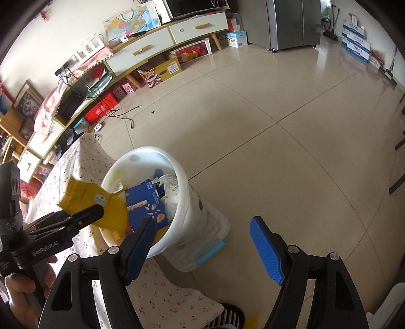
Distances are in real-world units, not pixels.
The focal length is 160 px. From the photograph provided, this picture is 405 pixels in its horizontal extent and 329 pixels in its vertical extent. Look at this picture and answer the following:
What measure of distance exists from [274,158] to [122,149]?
0.72 meters

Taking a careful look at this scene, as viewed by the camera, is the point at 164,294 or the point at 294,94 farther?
the point at 294,94

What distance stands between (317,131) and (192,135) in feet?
1.82

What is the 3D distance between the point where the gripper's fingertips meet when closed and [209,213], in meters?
0.25

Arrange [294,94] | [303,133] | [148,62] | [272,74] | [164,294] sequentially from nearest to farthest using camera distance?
[164,294] → [303,133] → [294,94] → [272,74] → [148,62]

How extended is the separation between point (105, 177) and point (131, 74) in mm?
1025

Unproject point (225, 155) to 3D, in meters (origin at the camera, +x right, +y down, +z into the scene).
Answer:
(0.080, -0.086, 0.572)

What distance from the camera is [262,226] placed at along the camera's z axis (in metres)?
0.09

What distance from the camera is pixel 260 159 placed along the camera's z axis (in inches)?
20.99

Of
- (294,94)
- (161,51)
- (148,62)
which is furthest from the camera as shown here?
(148,62)

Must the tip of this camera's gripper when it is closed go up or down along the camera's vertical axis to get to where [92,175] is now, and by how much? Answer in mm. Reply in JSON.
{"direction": "up", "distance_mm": 44}

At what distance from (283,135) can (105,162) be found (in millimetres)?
665

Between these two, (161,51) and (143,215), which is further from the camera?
(161,51)

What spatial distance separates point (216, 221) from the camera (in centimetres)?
36.1

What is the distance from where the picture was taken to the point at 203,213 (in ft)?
1.10

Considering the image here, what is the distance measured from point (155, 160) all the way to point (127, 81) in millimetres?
1061

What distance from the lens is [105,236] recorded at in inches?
8.37

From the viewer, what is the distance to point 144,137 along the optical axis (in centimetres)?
72.2

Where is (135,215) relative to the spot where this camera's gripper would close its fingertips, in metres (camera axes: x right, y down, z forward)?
(-0.110, 0.022, 0.098)

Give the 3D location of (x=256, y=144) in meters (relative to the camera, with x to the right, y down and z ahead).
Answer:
(0.203, -0.128, 0.559)

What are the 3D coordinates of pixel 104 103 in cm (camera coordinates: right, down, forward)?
(-75.7, -56.6, 91.1)

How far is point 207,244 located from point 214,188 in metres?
0.23

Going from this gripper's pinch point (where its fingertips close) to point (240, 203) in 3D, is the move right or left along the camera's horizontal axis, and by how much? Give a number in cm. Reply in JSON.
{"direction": "right", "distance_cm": 11.7}

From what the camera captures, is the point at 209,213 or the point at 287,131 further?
the point at 287,131

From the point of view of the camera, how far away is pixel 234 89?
0.72m

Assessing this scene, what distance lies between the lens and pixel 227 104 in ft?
2.24

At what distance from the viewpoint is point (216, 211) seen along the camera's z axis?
1.229ft
